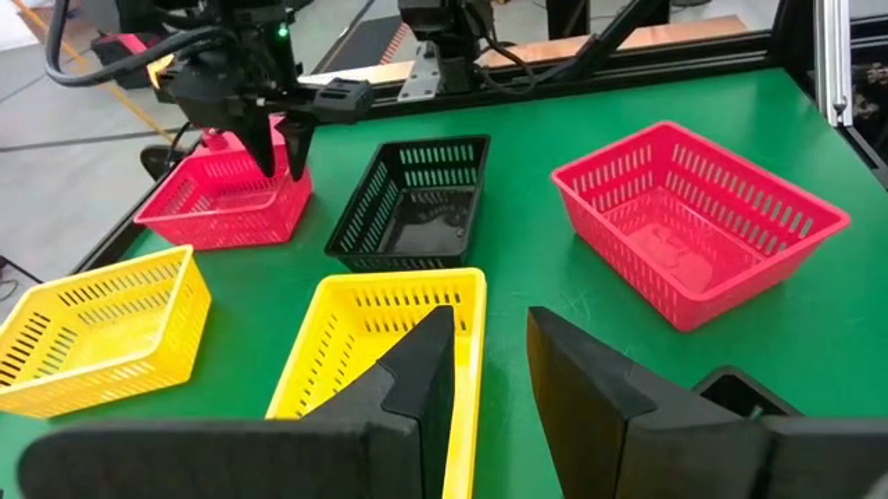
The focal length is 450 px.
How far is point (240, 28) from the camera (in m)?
0.310
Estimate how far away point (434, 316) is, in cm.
10.0
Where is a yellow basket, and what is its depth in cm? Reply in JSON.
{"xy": [103, 327], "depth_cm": 41.7}
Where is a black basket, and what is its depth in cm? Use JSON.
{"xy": [403, 230], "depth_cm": 42.7}
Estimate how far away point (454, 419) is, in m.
0.288
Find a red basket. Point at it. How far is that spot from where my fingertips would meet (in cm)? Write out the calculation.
Where the fingertips would meet: pixel (489, 333), depth ≈ 11.0 cm
Red basket: pixel (701, 226), depth ≈ 35.4 cm
Ahead = object depth - fingertip depth = 35.4 - 11.0 = 24.4 cm
Right of the fingertips ≈ 19.1 cm
Down from the fingertips ≈ -4.1 cm
Total distance = √(ahead² + right² + down²) = √(24.4² + 19.1² + (-4.1)²) = 31.3 cm
